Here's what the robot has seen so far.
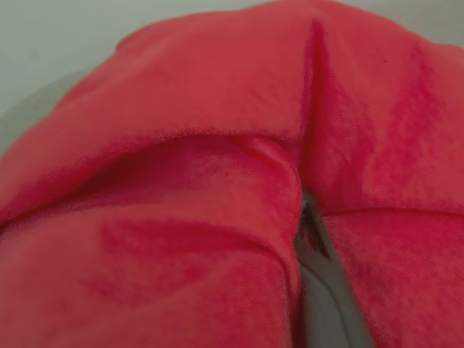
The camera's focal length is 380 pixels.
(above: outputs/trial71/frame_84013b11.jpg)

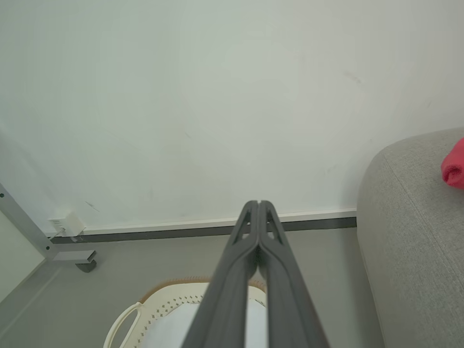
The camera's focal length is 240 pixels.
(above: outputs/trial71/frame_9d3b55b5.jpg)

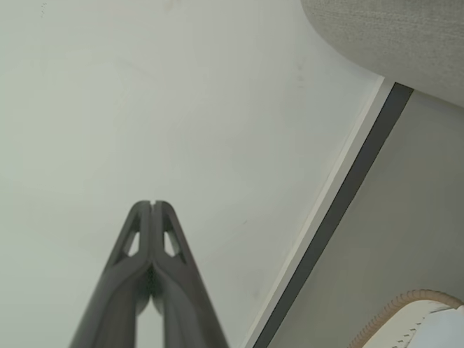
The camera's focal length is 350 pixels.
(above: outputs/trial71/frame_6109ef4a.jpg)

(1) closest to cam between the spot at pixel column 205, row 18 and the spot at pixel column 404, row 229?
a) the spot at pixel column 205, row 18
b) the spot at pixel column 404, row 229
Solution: a) the spot at pixel column 205, row 18
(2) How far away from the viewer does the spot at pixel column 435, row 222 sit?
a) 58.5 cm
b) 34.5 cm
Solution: a) 58.5 cm
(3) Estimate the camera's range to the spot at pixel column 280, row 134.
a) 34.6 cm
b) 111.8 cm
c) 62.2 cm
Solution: c) 62.2 cm
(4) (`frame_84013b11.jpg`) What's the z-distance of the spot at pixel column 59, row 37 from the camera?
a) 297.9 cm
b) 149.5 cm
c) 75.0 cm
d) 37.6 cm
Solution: d) 37.6 cm
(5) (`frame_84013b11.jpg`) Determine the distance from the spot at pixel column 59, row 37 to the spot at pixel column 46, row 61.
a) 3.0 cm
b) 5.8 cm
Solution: a) 3.0 cm
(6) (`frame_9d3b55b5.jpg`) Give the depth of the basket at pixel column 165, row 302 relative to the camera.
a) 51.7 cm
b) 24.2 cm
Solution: a) 51.7 cm
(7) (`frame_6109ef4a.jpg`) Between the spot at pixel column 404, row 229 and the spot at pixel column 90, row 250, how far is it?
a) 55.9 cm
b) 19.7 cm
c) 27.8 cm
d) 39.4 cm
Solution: a) 55.9 cm
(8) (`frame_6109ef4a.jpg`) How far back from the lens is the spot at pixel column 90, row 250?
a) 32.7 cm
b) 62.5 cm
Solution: b) 62.5 cm
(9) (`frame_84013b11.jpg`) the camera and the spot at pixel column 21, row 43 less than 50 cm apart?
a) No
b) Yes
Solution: b) Yes
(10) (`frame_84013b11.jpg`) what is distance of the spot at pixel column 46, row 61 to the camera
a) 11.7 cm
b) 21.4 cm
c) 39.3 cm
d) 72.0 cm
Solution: c) 39.3 cm
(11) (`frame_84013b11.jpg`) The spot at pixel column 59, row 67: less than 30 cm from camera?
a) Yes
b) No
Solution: b) No
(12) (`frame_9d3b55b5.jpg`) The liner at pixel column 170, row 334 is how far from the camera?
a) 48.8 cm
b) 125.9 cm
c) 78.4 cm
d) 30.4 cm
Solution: a) 48.8 cm
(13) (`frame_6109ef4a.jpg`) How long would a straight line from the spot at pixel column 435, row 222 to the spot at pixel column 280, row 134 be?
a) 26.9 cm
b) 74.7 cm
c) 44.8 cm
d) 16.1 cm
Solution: a) 26.9 cm
